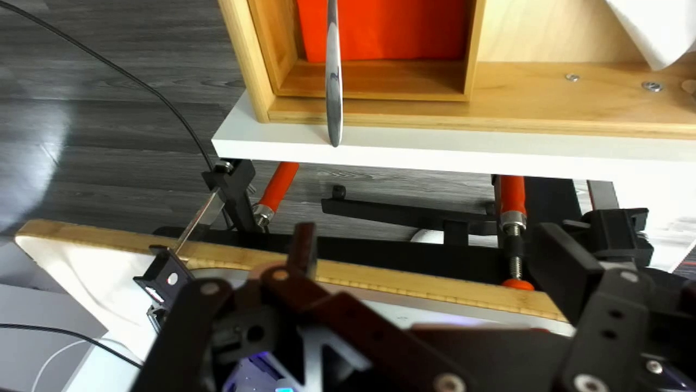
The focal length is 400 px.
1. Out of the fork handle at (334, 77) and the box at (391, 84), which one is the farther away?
box
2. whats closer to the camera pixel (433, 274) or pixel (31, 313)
pixel (433, 274)
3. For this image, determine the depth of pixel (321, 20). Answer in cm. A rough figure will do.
32
